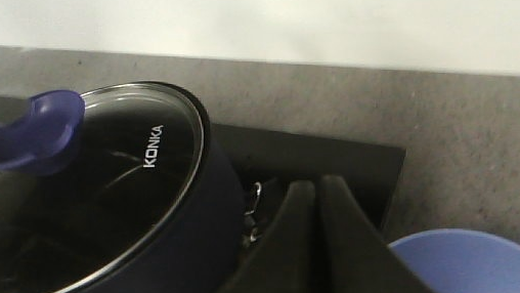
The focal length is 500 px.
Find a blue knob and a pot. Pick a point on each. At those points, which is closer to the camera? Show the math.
Blue knob: pixel (34, 132), depth ~ 30.2 cm
Pot: pixel (111, 255), depth ~ 27.0 cm
Compare the depths: 27.0 < 30.2
Closer: pot
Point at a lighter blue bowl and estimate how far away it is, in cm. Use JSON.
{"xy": [494, 281], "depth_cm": 30.8}
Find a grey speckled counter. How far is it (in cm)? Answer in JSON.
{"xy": [500, 142], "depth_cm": 43.3}
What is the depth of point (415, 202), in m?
0.41
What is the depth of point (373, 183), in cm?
43.3
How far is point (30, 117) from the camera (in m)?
0.31
